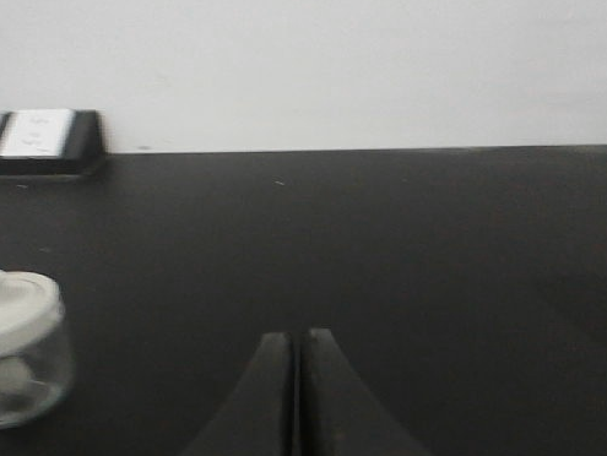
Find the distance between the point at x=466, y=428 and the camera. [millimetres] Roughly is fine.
approx. 389 millimetres
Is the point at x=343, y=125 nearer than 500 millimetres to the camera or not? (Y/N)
N
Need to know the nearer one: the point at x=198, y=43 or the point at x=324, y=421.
the point at x=324, y=421
